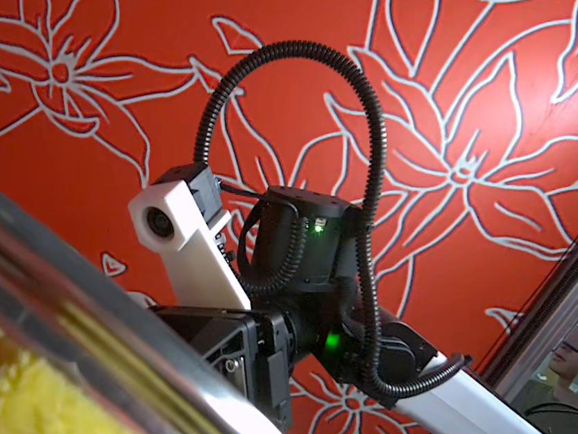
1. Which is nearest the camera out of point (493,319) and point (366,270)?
point (366,270)
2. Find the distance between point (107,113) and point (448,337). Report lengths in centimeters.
60.7 centimetres
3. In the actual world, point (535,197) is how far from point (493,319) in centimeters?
17.5 centimetres
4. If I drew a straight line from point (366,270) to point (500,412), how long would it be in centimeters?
17.8 centimetres
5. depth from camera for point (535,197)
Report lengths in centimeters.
77.5 centimetres
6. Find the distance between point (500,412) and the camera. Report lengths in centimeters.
42.3 centimetres
